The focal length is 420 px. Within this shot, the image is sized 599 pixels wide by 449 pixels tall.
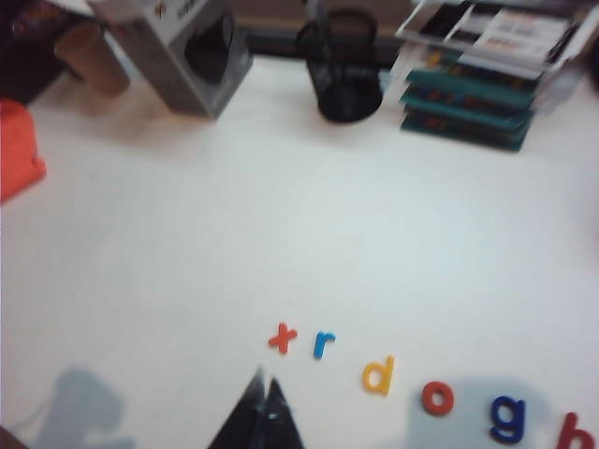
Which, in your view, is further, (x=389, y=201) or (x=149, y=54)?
(x=149, y=54)

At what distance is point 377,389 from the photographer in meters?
0.353

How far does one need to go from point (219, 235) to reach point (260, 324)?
0.122 metres

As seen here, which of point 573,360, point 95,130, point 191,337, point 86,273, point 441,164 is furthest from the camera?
point 95,130

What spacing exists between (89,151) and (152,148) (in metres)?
0.108

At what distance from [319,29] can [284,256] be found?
25.9 centimetres

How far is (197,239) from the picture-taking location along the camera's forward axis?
48.8cm

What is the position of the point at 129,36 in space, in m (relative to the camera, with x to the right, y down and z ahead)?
(-0.205, -0.219, 0.501)

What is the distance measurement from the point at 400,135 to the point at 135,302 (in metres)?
0.351

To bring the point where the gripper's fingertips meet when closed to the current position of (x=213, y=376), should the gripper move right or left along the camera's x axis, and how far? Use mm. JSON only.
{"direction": "left", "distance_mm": 76}

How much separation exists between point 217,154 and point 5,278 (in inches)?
12.04

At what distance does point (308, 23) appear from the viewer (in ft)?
1.611

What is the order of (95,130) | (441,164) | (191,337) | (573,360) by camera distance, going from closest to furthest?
(573,360)
(191,337)
(441,164)
(95,130)

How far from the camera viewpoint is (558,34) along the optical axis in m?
0.416

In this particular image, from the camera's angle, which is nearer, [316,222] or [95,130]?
[316,222]

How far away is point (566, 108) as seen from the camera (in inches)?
17.90

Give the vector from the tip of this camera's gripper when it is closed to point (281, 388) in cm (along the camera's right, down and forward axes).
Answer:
(-1.2, 10.9, 28.0)

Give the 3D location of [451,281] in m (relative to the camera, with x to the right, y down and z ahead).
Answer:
(0.134, 0.053, 0.388)

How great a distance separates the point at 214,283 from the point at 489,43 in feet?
1.233

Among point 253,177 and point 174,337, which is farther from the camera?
point 253,177

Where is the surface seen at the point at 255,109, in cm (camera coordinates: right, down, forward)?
(-6.8, -15.5, 58.3)

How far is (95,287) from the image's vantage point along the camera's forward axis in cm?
48.8

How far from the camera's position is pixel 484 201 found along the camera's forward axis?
0.422 metres

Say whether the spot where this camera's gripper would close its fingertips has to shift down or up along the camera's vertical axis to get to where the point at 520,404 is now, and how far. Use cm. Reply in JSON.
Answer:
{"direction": "down", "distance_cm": 9.9}

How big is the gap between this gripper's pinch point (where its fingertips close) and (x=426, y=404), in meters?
0.284

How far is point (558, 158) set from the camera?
0.427 metres

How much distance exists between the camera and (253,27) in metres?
0.686
